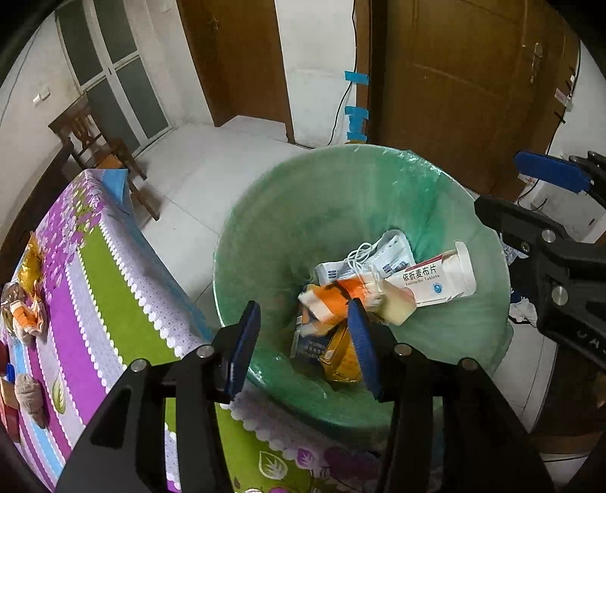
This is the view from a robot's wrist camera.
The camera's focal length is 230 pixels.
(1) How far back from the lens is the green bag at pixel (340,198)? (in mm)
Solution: 283
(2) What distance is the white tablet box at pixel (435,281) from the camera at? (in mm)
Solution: 222
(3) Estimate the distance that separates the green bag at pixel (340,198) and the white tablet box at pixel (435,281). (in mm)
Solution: 150
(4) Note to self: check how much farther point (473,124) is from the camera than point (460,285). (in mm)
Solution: 663
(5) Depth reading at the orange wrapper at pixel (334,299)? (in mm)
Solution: 239
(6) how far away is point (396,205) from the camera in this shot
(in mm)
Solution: 270
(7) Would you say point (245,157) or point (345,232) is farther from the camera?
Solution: point (245,157)
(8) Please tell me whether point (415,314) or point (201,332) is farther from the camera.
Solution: point (415,314)
